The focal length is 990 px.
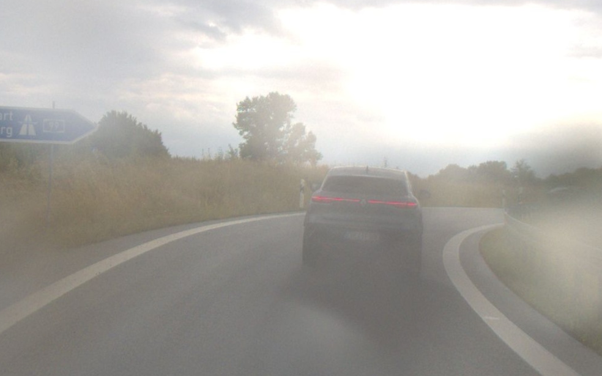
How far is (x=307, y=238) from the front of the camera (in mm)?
13628

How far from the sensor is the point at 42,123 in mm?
22219

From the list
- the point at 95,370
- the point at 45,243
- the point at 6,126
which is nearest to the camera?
the point at 95,370

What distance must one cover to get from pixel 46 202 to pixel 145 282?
1544 cm

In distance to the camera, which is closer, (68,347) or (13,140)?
(68,347)

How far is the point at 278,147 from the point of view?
44.7ft

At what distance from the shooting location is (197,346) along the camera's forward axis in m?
8.03

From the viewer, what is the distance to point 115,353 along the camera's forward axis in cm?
751

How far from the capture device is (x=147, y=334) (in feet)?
28.0

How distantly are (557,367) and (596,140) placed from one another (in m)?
2.06

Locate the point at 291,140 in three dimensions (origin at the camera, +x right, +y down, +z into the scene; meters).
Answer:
(-0.14, -0.63, 13.60)

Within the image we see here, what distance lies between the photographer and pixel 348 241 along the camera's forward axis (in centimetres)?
1368

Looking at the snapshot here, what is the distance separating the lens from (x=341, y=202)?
13624 mm

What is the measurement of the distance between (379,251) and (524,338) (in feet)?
14.3

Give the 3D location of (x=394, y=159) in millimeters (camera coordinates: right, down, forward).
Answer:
(1289, -382, 13665)

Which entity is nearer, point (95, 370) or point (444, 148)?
point (95, 370)

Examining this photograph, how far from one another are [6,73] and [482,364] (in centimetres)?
1695

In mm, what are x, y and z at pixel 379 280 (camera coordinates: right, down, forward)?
(1065, 1202, 13578)

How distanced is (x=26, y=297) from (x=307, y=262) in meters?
4.73

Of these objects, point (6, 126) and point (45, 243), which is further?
point (6, 126)

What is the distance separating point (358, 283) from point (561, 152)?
16.4 feet

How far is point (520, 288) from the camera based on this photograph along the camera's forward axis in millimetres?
13639

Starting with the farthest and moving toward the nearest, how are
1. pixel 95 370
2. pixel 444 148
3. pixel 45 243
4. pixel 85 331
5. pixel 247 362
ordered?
pixel 45 243, pixel 444 148, pixel 85 331, pixel 247 362, pixel 95 370
